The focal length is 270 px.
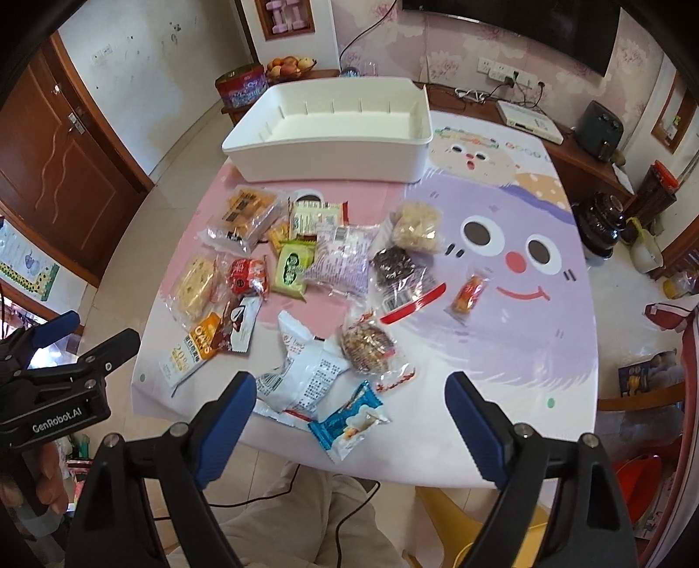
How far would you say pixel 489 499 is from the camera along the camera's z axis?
661mm

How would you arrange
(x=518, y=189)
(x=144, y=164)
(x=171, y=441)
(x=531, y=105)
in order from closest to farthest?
1. (x=171, y=441)
2. (x=518, y=189)
3. (x=531, y=105)
4. (x=144, y=164)

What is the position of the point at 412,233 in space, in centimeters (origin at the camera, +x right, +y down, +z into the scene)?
(6.7, -7.3, 27.8)

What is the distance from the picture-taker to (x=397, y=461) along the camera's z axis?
0.762ft

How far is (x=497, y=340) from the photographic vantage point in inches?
10.50

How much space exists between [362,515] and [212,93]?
3041 millimetres

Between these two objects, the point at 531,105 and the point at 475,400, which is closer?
the point at 475,400

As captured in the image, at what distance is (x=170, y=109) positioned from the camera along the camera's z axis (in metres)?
1.360

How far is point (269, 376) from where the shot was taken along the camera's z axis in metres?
0.219

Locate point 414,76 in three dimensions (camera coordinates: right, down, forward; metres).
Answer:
(0.342, -1.203, 1.027)

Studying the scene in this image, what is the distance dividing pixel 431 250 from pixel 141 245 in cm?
174.4

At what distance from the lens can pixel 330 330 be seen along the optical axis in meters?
0.292

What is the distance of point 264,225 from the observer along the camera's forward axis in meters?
0.329

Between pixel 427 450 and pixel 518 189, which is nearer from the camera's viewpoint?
pixel 427 450

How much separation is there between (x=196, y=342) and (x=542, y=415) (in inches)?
16.47

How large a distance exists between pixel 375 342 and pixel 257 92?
48.37 inches

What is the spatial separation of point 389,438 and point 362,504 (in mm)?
457

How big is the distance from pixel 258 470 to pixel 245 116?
1042 mm

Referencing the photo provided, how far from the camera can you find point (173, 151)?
5.213 ft

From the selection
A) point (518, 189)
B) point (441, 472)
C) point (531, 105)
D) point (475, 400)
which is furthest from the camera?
point (531, 105)

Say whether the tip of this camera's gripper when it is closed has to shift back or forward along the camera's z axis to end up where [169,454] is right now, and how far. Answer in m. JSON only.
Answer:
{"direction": "back", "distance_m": 0.073}

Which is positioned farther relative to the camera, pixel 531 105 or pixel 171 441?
pixel 531 105

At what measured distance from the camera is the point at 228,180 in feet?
1.354

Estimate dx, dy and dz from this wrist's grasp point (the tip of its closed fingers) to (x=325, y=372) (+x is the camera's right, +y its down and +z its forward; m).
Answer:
(-0.023, 0.027, 0.100)

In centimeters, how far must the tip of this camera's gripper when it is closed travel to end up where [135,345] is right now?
14.1

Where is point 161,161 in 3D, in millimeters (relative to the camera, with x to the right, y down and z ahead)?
(-1505, -1115, 1516)

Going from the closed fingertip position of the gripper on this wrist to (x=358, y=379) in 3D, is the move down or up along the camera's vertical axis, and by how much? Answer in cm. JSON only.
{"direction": "down", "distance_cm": 4.4}
